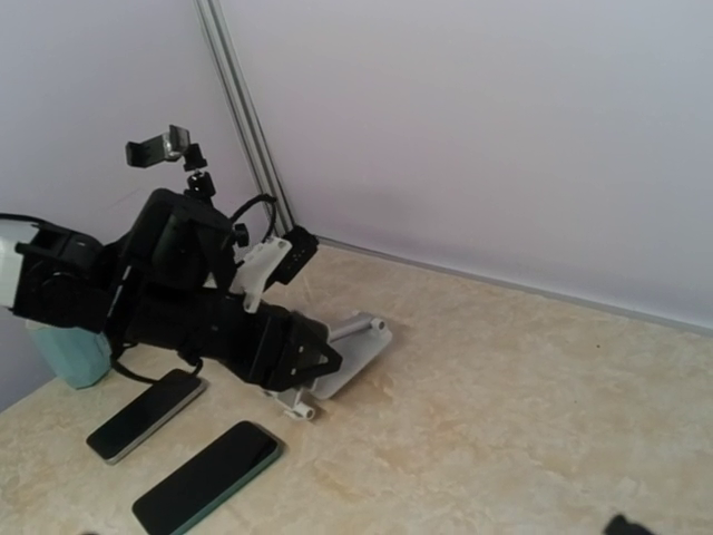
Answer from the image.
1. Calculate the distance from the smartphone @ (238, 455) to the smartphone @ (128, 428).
17 centimeters
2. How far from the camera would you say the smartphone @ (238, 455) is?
52 centimeters
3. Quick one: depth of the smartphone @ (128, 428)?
61 centimeters
